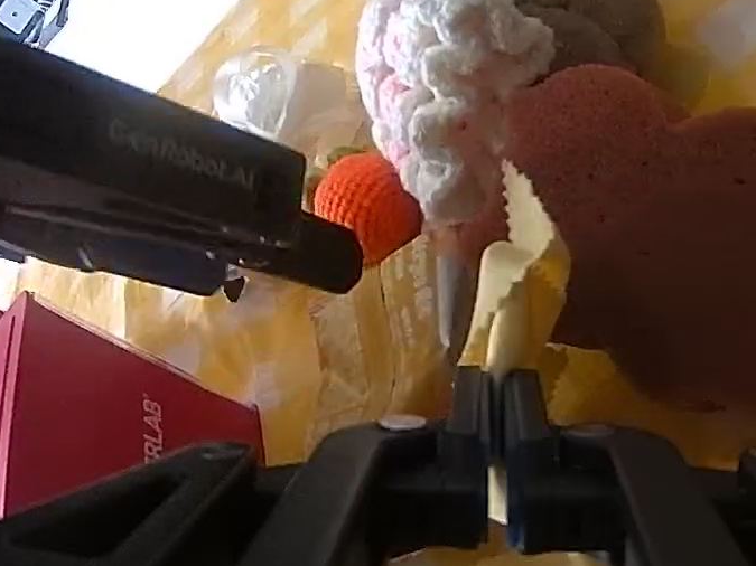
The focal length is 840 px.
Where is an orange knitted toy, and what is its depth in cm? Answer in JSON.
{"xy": [360, 195], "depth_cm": 31.4}
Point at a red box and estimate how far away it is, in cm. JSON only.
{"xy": [55, 406], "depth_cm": 24.4}
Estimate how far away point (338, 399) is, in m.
0.309
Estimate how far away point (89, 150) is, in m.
0.148
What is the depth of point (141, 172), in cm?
15.6
